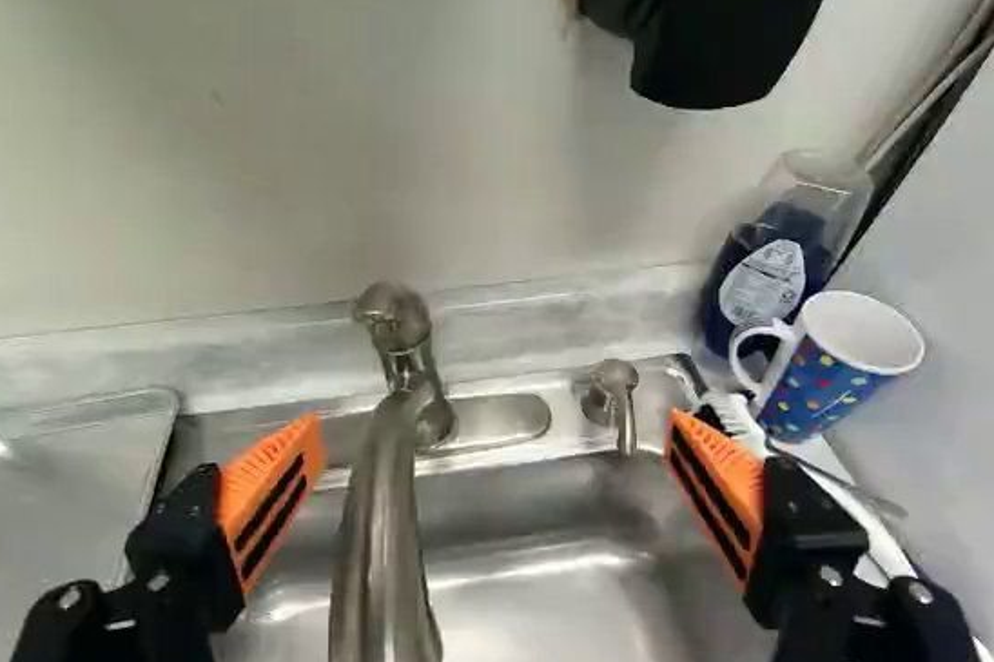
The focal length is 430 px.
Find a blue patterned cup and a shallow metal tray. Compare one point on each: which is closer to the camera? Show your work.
Blue patterned cup: at (849, 343), depth ≈ 34.9 cm
Shallow metal tray: at (31, 501), depth ≈ 41.7 cm
Depths: 34.9 < 41.7
Closer: blue patterned cup
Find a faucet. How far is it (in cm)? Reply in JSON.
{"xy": [383, 628], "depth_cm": 18.2}
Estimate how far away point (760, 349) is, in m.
0.424
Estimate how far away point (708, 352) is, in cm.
49.8
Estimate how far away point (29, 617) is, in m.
0.094
